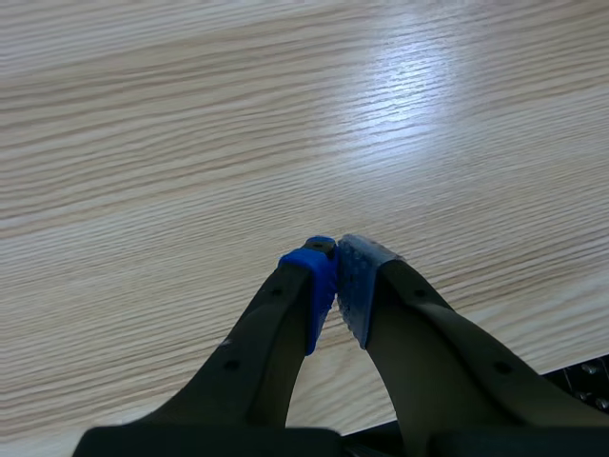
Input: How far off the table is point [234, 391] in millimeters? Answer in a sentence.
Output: It's 103 mm up.
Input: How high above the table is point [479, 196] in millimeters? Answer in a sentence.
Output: It's 0 mm up.
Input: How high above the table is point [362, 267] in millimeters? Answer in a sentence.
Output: It's 60 mm up.
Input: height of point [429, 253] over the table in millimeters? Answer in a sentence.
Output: It's 0 mm up.
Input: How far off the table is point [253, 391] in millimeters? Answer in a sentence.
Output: It's 103 mm up.
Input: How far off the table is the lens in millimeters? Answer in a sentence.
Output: It's 168 mm up.
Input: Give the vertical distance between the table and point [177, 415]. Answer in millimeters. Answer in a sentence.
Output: It's 107 mm up.
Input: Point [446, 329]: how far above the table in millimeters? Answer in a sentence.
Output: It's 91 mm up.
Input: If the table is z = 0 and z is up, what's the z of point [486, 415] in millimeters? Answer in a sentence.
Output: Its height is 104 mm.
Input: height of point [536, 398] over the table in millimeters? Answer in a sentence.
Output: Its height is 107 mm.
